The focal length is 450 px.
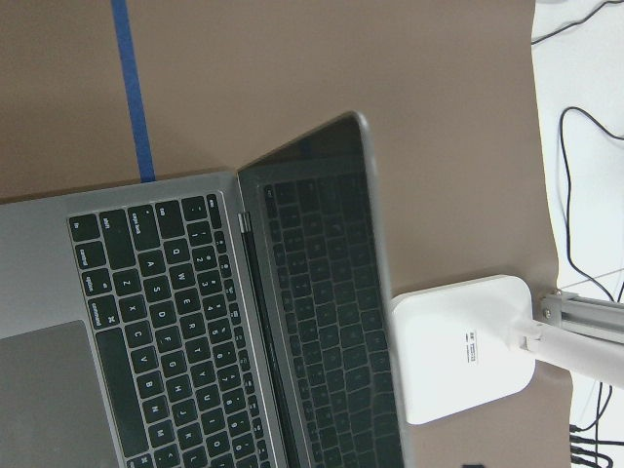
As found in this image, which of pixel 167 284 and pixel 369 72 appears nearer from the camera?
pixel 167 284

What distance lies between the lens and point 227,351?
0.358 metres

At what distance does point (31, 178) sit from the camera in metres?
0.307

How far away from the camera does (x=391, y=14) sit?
415 millimetres

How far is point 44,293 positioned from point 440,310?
34.4cm

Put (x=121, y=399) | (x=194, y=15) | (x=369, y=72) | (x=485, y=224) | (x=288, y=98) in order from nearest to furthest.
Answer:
(x=121, y=399), (x=194, y=15), (x=288, y=98), (x=369, y=72), (x=485, y=224)

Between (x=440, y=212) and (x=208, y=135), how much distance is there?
9.29 inches

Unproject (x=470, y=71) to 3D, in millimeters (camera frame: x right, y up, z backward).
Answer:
(158, 164, -452)

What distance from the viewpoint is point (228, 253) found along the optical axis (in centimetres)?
35.4

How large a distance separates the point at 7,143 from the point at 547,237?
1.703 feet

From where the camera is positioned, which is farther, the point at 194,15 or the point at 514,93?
the point at 514,93

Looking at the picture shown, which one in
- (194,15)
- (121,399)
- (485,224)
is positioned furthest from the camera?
(485,224)

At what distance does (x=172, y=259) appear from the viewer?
1.099ft

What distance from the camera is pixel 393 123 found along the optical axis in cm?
41.9

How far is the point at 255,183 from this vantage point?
34.1 centimetres

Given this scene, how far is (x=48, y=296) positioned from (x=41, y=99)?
0.134 meters

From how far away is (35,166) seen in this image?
0.308 meters

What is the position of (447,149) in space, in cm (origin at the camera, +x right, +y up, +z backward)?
(13.3, 8.5, -44.6)

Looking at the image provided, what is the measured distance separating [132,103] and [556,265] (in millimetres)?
473

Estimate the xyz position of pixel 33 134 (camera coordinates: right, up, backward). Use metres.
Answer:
(-0.189, 0.069, -0.307)

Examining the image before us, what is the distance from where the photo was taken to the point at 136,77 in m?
0.331

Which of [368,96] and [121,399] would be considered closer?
[121,399]

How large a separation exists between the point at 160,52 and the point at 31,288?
0.190m
